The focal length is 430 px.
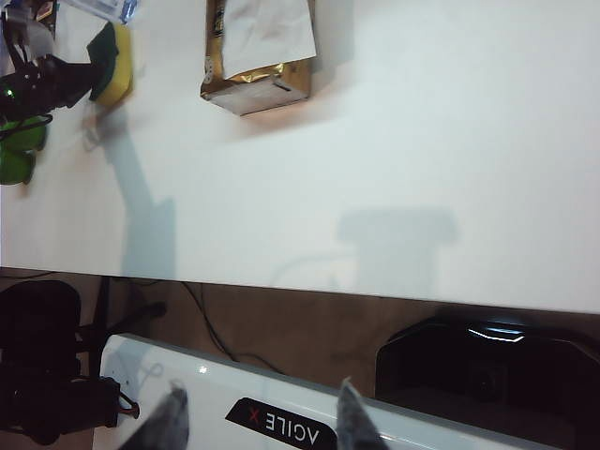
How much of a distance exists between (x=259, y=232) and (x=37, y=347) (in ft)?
5.337

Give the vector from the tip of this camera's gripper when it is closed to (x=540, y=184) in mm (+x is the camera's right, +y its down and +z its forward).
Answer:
(156, -62, 172)

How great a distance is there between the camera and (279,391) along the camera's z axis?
0.392 meters

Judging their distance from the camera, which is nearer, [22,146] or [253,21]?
[253,21]

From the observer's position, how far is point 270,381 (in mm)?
401

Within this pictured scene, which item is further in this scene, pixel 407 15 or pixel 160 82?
pixel 160 82

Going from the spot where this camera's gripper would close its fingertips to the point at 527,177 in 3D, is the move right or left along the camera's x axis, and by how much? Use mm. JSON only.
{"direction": "right", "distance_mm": 150}

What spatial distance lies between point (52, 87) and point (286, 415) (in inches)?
20.13

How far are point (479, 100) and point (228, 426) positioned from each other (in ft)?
1.219

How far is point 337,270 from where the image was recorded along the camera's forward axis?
360mm

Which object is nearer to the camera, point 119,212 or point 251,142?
point 251,142

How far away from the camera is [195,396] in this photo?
0.464 m

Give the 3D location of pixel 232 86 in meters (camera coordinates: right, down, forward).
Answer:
(-0.065, -0.123, 0.383)

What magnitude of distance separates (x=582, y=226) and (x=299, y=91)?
0.244 m

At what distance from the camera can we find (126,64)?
0.610 meters

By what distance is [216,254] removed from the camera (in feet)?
1.525

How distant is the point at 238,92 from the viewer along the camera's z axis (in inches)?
15.49

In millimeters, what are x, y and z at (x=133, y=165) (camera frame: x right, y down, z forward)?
(-239, -81, 595)

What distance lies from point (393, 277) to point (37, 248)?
29.13 inches

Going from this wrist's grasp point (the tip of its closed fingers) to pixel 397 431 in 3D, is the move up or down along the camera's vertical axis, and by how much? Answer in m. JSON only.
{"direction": "down", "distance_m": 0.116}

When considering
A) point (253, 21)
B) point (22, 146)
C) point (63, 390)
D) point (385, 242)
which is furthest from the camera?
point (22, 146)

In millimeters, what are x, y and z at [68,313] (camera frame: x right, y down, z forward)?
(-975, 371, 1768)

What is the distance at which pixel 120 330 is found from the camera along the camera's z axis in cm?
203.8

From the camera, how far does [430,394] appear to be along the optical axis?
0.973m

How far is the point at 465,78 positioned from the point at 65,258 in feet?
2.235

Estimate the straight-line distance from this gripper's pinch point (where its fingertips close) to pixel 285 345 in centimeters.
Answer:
144.5

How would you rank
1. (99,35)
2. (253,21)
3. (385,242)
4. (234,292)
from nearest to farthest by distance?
1. (385,242)
2. (253,21)
3. (99,35)
4. (234,292)
